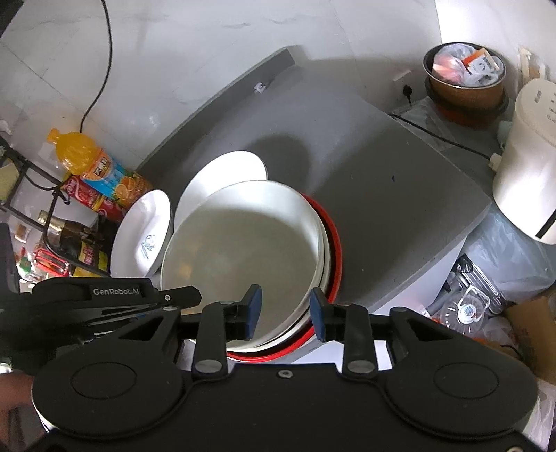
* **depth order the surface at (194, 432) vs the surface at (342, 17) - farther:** The surface at (342, 17)
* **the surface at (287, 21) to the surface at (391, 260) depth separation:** 176 millimetres
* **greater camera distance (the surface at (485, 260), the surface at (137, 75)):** The surface at (485, 260)
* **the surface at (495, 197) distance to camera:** 400 millimetres
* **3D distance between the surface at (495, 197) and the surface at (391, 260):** 373 millimetres
